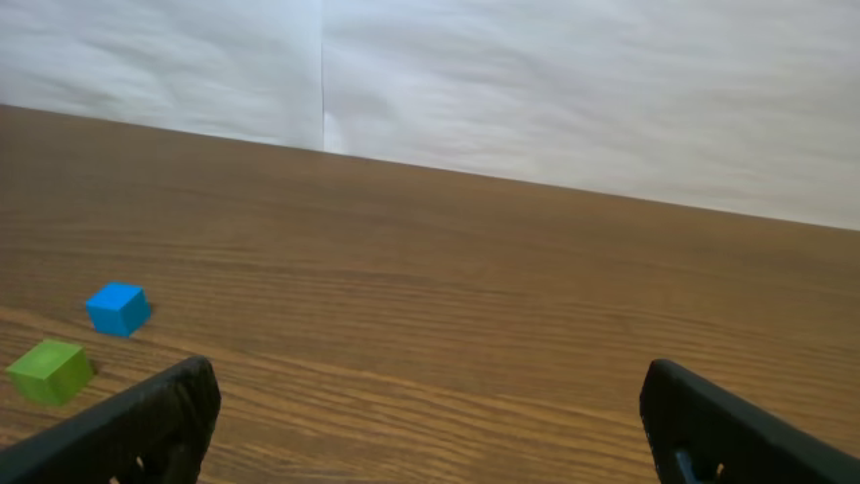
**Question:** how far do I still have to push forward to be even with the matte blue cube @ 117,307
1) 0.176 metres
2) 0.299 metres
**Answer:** 1)

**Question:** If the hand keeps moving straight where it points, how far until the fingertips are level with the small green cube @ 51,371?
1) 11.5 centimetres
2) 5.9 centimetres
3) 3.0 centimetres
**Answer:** 1)

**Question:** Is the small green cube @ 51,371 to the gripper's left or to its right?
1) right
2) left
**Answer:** 2)

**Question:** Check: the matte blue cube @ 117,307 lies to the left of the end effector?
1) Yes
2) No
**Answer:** 1)

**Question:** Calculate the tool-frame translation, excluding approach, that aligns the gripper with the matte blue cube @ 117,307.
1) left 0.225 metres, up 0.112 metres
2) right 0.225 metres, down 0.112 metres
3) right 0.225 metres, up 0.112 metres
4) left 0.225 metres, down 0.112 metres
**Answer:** 4)

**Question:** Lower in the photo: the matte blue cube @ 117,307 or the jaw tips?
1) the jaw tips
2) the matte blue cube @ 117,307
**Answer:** 1)

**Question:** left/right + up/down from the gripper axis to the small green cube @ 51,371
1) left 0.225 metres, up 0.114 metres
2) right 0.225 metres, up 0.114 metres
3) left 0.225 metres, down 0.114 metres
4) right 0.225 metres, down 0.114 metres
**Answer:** 3)

